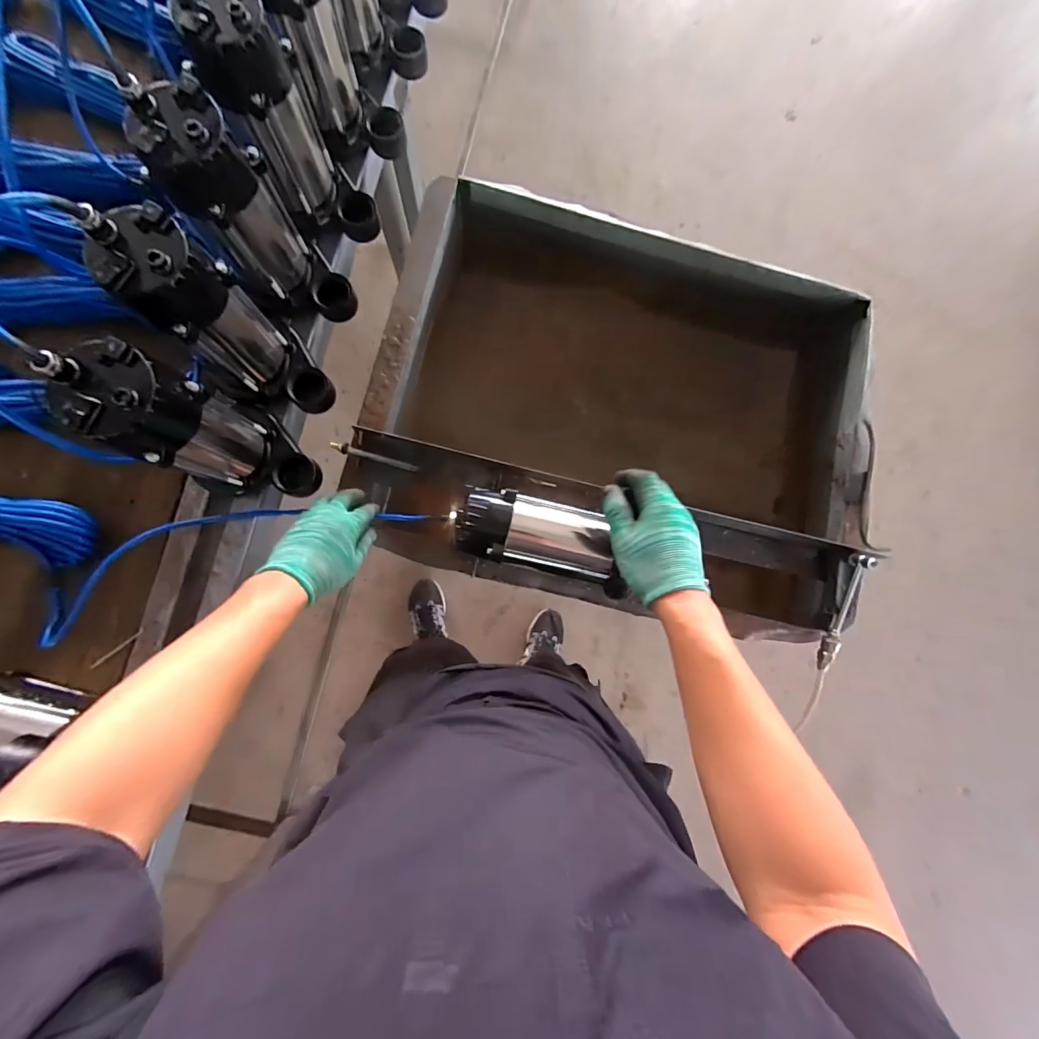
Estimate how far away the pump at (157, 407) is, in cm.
48.4
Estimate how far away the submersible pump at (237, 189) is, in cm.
50.7
